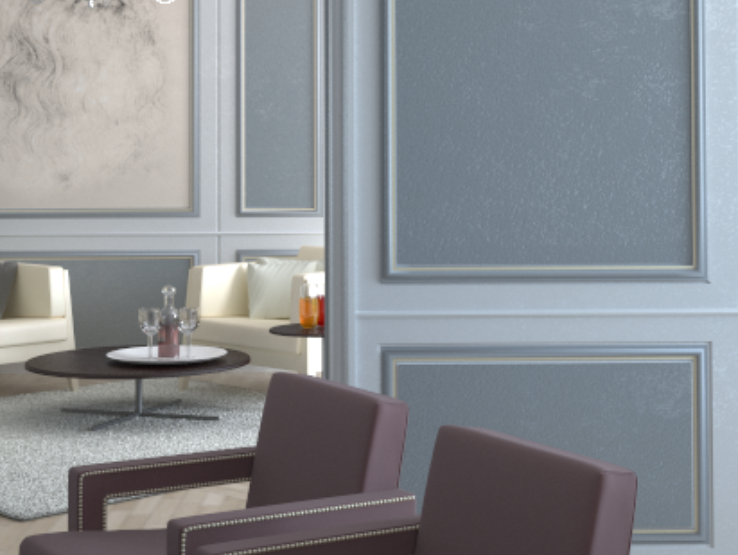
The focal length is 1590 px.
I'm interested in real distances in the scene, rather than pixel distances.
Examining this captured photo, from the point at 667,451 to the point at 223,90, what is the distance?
4074 mm

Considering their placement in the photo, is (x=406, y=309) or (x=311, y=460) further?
(x=406, y=309)

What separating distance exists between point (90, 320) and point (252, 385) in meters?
0.94

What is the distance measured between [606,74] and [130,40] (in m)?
4.08

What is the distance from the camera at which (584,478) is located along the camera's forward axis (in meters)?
2.31

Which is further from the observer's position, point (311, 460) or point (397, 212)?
point (397, 212)

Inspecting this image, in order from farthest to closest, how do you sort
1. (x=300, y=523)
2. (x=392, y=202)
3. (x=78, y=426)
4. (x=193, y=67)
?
(x=193, y=67) > (x=78, y=426) > (x=392, y=202) > (x=300, y=523)

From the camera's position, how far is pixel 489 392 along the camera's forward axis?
4.04 metres

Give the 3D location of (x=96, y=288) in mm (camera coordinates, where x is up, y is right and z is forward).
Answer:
(-44, -1299, 7700)

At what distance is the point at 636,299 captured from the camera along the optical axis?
401cm

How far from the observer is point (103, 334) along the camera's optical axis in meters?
7.72

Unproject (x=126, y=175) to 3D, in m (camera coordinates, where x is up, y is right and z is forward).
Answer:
(0.49, -1.16, 7.65)

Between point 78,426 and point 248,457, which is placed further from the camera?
point 78,426

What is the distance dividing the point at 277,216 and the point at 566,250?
3.77 m

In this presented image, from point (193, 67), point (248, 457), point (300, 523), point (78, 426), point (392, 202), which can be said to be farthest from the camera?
point (193, 67)

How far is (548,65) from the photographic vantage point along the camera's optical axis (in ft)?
13.0

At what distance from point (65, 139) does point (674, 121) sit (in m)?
4.30

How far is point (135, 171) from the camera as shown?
25.1 ft

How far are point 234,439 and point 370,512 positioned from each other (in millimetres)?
3130

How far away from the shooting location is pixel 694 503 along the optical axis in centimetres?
406

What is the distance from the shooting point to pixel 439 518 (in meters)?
2.61

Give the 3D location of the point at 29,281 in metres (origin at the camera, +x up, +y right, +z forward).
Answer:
(-0.01, -1.49, 7.13)

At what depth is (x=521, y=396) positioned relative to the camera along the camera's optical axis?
4033mm
